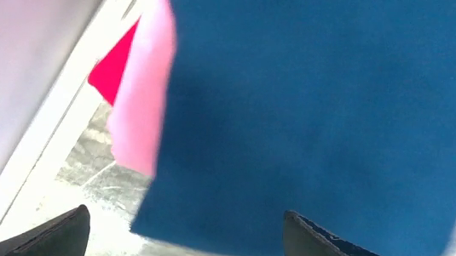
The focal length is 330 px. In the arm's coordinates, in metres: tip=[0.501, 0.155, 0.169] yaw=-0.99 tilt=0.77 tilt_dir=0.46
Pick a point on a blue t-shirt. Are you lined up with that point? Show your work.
Blue t-shirt: pixel (310, 99)
Spot straight below the gripper: (179, 193)
Error right in the image ≈ 0.081 m
Error up in the image ≈ 0.059 m
Image right, in the arm's axes = (cos(yaw), sin(yaw)) = (cos(-0.99), sin(-0.99)) = (0.549, -0.836)
Image up, in the arm's axes = (-sin(yaw), cos(yaw)) = (0.836, 0.549)
Move = error right * image right + error up * image up = 0.081 * (0.549, -0.836) + 0.059 * (0.836, 0.549) = (0.094, -0.035) m
Goal = tip + move = (0.501, 0.155) + (0.094, -0.035) = (0.595, 0.120) m
Distance to move = sqrt(0.094^2 + (-0.035)^2) = 0.100 m
Lined up (within 0.02 m)? 0.100 >= 0.02, so no
